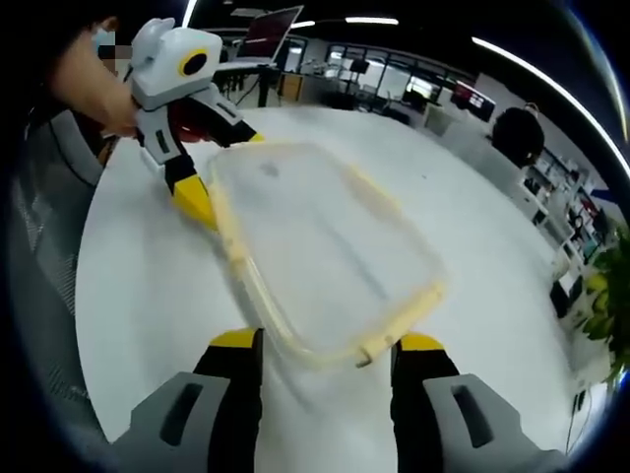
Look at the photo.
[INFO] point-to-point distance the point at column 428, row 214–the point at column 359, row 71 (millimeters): 5073
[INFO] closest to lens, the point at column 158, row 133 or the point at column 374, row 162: point at column 158, row 133
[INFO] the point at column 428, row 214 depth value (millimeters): 288
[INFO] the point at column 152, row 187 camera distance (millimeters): 199
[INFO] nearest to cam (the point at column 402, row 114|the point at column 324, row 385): point at column 324, row 385
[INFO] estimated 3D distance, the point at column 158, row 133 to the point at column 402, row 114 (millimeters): 4816
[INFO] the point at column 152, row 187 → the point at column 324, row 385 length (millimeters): 292
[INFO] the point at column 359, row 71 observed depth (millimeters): 3575
